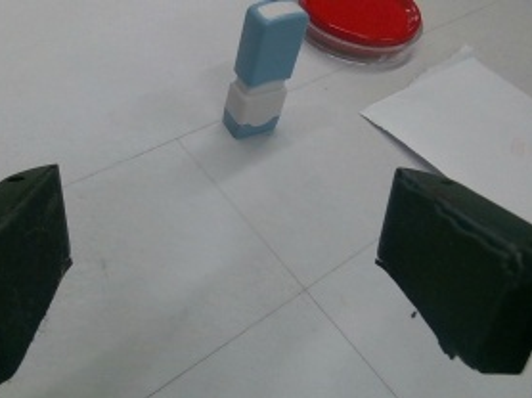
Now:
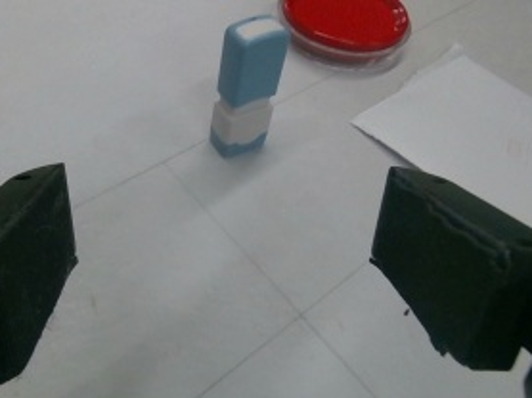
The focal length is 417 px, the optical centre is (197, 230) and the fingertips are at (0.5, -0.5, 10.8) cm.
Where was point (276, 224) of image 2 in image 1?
[285, 204]
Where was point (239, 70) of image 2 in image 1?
[257, 50]
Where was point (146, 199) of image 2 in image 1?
[158, 173]
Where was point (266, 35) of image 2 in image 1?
[287, 16]
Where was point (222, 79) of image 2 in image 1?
[240, 59]
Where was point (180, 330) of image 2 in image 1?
[187, 296]
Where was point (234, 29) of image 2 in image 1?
[255, 9]
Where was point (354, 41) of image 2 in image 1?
[368, 35]
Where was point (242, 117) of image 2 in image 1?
[256, 98]
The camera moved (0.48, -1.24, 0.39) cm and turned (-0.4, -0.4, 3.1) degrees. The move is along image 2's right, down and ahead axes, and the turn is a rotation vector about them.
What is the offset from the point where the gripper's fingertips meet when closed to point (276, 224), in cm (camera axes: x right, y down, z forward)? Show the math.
Match in image 1: (285, 204)
Lens distortion: small
Corrected for the turn = (285, 204) rotated by (0.4, 0.4, -3.1) degrees = (286, 196)
Disparity in y = 196 - 224 = -28 px
Pixels from centre = 196 - 230 = -34 px
Depth = (focal length * move down - pixels from centre * move ahead) / disparity = (417 * (-1.24) - (-34) * 0.39) / (-28) = (-517.08 - (-13.26)) / (-28) = -503.82 / (-28) = 18.0 cm
Right of the camera = (x - centre x) * depth / focal length = (276 - 197) * 18.0 / 417 = 3.4 cm
Down from the camera = (y - centre y) * depth / focal length = (224 - 230) * 18.0 / 417 = -0.3 cm
Offset = (right, down, depth) - fingertips = (3.4, -0.3, 18.0) - (0.5, -0.5, 10.8) = (2.9, 0.2, 7.2) cm
Between the fingers? no
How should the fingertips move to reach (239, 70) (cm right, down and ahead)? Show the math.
Match in image 1: (257, 50)
Lens distortion: small
Corrected for the turn = (257, 50) rotated by (0.4, 0.4, -3.1) degrees = (250, 43)
Disparity in y = 43 - 70 = -27 px
Pixels from centre = 43 - 230 = -187 px
Depth = (focal length * move down - pixels from centre * move ahead) / disparity = (417 * (-1.24) - (-187) * 0.39) / (-27) = (-517.08 - (-72.93)) / (-27) = -444.15 / (-27) = 16.4 cm
Right of the camera = (x - centre x) * depth / focal length = (239 - 197) * 16.4 / 417 = 1.7 cm
Down from the camera = (y - centre y) * depth / focal length = (70 - 230) * 16.4 / 417 = -6.3 cm
Offset = (right, down, depth) - fingertips = (1.7, -6.3, 16.4) - (0.5, -0.5, 10.8) = (1.2, -5.8, 5.6) cm
Between the fingers? no
